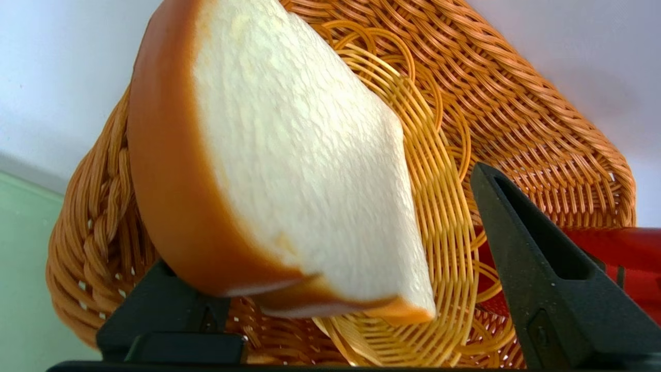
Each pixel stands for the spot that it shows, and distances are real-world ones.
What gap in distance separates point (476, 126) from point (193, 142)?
0.208 metres

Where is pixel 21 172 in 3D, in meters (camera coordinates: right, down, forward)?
(-0.146, -0.007, 0.156)

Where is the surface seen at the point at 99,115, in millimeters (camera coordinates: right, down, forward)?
(-121, -38, 172)

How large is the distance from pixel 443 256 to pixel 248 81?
138mm

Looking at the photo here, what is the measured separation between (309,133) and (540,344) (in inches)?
2.97

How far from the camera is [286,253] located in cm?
7.4

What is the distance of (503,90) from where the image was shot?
0.199 m

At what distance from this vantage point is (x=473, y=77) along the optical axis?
0.198 meters

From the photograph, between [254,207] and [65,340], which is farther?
[65,340]

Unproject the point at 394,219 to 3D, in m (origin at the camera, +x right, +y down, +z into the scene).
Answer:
(0.024, 0.012, 0.131)

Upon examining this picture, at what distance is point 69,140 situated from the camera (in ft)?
0.545

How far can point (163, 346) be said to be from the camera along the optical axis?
0.185 ft

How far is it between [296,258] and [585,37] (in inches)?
7.34

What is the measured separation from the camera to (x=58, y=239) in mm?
95

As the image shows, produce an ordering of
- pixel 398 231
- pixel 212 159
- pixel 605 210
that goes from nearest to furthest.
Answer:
pixel 212 159 < pixel 398 231 < pixel 605 210

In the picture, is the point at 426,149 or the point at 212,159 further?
the point at 426,149

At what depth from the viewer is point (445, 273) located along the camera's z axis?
17.2 cm

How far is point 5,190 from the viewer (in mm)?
154

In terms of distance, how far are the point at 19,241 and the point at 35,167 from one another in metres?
0.035

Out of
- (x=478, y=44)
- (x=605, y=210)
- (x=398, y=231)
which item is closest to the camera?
(x=398, y=231)

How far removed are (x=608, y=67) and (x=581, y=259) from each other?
0.521 ft

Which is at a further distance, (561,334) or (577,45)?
(577,45)

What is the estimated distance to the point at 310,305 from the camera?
87 millimetres
